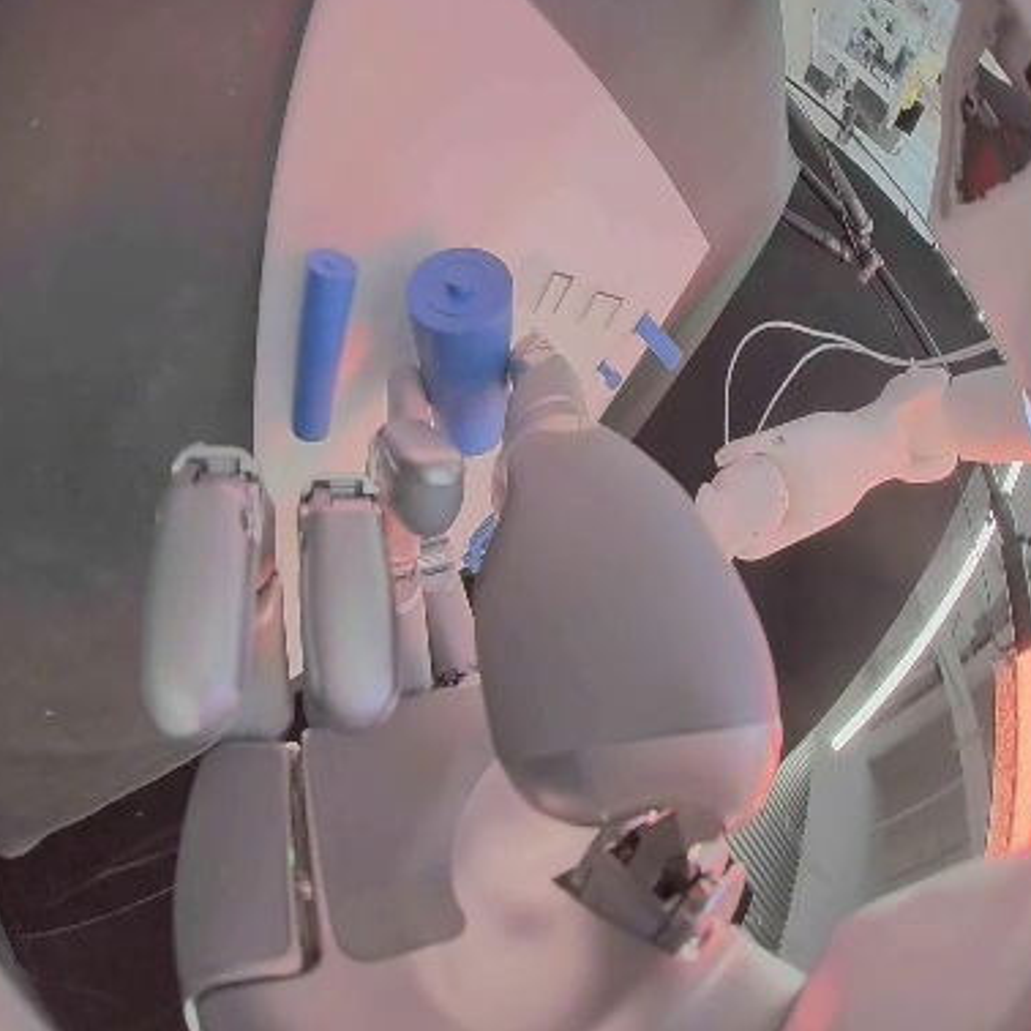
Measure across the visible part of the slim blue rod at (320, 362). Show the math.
Actual size ~ 4.9 cm
Opposite edges: (312, 441), (333, 251)
Size in pixels = sqrt((333 - 312)**2 + (441 - 251)**2) = 191 px
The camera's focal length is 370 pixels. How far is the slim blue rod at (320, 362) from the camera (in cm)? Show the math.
Depth = focal length * actual size / size in pixels = 370 * 4.9 / 191 = 9.5 cm
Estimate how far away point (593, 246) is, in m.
0.180
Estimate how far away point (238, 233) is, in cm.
7.3
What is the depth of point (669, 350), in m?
0.272
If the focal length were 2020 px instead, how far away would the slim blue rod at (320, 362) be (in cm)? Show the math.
Depth = focal length * actual size / size in pixels = 2020 * 4.9 / 191 = 51.8 cm
